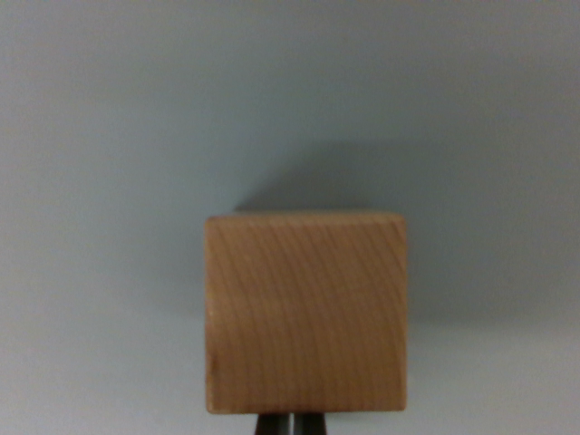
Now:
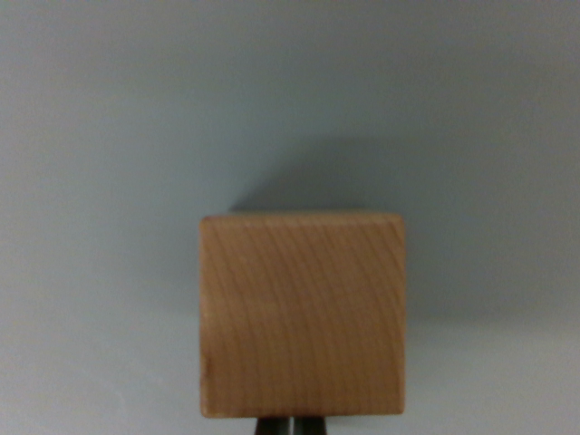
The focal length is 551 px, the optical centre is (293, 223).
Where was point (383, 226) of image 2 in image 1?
moved
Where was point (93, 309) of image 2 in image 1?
[101, 141]
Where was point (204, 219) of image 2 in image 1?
moved
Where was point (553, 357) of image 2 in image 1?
[559, 189]
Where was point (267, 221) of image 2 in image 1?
moved
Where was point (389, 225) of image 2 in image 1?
moved
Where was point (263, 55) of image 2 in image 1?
out of view
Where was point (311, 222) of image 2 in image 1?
moved
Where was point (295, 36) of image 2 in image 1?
out of view
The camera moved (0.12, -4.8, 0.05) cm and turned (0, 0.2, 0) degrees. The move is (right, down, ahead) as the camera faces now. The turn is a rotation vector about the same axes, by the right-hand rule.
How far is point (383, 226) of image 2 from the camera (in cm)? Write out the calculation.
Same point in image 1: it moved, so can't triangulate
Depth by eye ≈ 11.4 cm
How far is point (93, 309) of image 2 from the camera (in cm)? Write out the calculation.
Same point in image 1: (101, 141)
Lens distortion: small
Without the rotation = (101, 141) rotated by (0, -0.2, 0) degrees = (99, 141)
Shift in y = 141 - 309 = -168 px
Pixels from centre = 141 - 223 = -82 px
Depth = (focal length · move down - pixels from centre · move ahead) / shift = (551 · (-4.8) - (-82) · 0.05) / (-168) = (-2644.8 - (-4.1)) / (-168) = -2640.7 / (-168) = 15.7 cm
